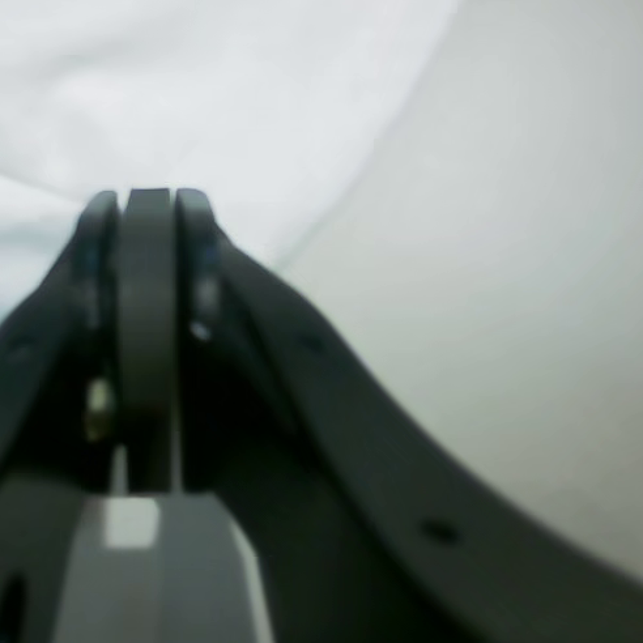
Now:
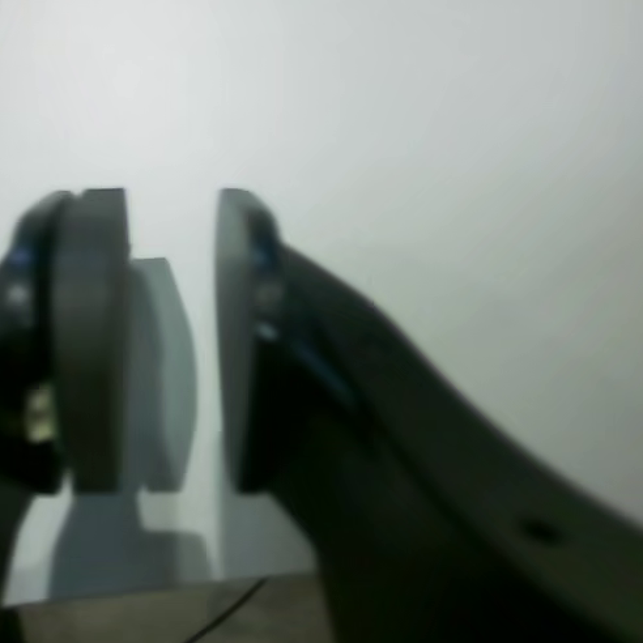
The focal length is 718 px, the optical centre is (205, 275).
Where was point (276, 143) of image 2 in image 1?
[587, 301]
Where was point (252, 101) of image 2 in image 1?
[577, 257]
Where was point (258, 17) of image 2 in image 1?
[597, 182]
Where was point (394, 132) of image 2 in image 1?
out of view
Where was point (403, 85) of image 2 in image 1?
out of view
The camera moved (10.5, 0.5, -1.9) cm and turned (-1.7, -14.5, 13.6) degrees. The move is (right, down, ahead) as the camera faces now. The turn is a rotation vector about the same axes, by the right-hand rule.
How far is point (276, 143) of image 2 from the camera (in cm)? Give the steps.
Match in image 1: (587, 301)
Lens distortion: small
Without the rotation = (587, 301) rotated by (1.7, 14.5, -13.6) degrees = (854, 150)
Parallax in x = 854 - 276 = 578 px
Pixels from centre = 854 - 205 = 649 px
Depth = (focal length * move right - pixels from centre * move ahead) / parallax = (718 * 10.5 - 649 * (-1.9)) / 578 = (7539 - (-1233.1)) / 578 = 8772.1 / 578 = 15.2 cm
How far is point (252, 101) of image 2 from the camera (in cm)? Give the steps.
Match in image 1: (577, 257)
Lens distortion: small
Without the rotation = (577, 257) rotated by (1.7, 14.5, -13.6) degrees = (827, 102)
Parallax in x = 827 - 252 = 575 px
Pixels from centre = 827 - 205 = 622 px
Depth = (focal length * move right - pixels from centre * move ahead) / parallax = (718 * 10.5 - 622 * (-1.9)) / 575 = (7539 - (-1181.8)) / 575 = 8720.8 / 575 = 15.2 cm
